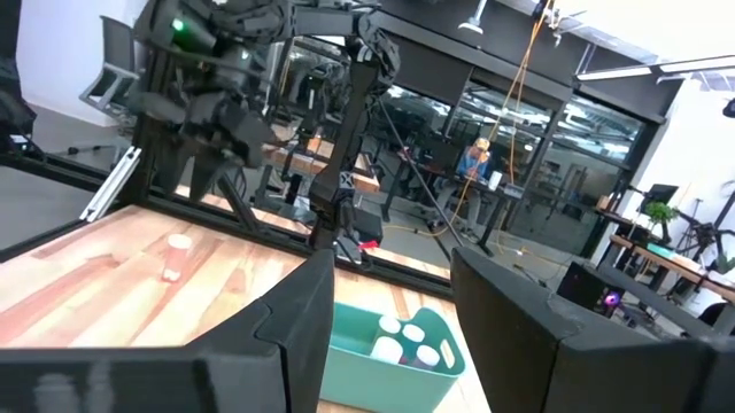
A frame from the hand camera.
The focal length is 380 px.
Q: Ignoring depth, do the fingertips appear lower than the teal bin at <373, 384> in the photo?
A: No.
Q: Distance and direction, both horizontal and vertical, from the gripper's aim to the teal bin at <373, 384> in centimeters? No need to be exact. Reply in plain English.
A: Approximately 0 cm left and 25 cm down.
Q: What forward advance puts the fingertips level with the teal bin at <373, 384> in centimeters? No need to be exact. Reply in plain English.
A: I'd say 19 cm.
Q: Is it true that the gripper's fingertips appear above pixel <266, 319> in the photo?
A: Yes.
